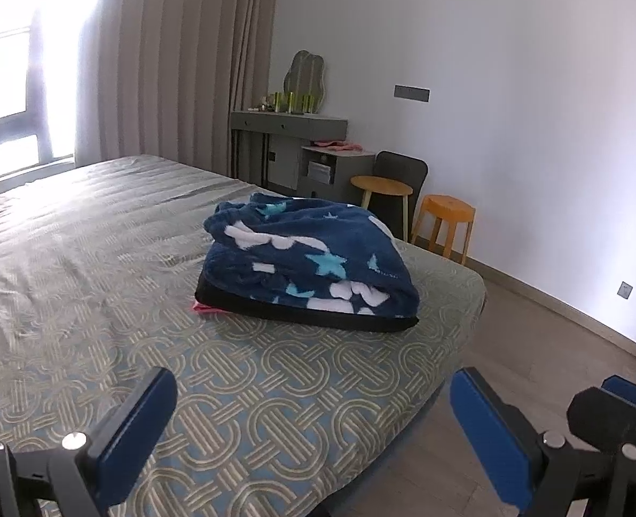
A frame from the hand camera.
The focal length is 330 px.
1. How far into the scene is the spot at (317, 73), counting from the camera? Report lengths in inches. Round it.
It's about 93 inches away.
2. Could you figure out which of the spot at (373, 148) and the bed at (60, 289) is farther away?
I think the spot at (373, 148).
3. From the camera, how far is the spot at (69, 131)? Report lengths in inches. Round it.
The spot at (69, 131) sits about 68 inches away.
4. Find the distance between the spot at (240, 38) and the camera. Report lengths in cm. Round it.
Close to 230 centimetres.
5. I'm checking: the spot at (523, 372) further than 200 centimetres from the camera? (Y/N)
N.
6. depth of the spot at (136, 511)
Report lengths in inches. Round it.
Depth: 7 inches.
